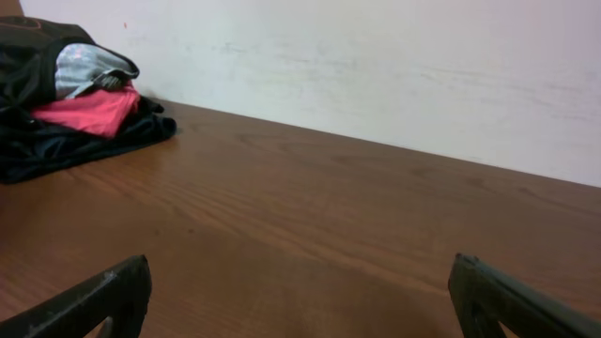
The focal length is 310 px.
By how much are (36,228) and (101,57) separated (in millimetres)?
301

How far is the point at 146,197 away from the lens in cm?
41.1

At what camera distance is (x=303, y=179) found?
0.473 metres

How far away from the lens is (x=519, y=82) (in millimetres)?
482

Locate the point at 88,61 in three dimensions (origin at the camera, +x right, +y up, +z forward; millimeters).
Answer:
(-334, 170, 483)

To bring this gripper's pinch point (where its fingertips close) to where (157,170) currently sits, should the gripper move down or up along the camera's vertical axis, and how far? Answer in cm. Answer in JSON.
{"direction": "up", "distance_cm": 3.0}

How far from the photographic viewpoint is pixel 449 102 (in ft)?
1.747

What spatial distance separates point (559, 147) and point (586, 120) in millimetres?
53

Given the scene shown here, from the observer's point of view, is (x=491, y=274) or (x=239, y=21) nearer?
(x=491, y=274)

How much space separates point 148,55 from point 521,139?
0.794 meters

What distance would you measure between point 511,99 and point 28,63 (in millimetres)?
741

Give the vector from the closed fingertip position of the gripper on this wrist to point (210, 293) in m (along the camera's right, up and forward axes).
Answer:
(-0.082, -0.085, 0.193)

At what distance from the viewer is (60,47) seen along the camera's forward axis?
0.465m

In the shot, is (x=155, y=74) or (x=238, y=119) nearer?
(x=238, y=119)

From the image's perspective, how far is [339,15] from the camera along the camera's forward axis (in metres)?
0.535

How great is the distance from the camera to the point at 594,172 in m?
0.499

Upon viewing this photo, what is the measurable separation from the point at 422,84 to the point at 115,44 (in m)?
0.714

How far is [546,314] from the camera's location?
0.061 metres

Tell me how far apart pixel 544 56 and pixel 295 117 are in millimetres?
431

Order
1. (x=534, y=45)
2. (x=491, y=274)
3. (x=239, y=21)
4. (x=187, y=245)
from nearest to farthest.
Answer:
(x=491, y=274) → (x=187, y=245) → (x=534, y=45) → (x=239, y=21)

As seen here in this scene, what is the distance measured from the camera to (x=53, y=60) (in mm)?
450

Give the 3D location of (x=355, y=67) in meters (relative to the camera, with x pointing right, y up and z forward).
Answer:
(0.107, 0.186, 0.563)

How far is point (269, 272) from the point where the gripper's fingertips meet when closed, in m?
0.232

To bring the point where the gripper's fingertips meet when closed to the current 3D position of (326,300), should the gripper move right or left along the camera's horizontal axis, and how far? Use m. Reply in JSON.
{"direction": "right", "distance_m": 0.027}

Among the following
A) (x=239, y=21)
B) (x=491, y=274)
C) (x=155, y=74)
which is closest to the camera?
(x=491, y=274)

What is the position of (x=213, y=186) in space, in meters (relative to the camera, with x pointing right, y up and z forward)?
(-0.122, -0.027, 0.443)

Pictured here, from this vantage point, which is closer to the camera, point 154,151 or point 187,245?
point 187,245
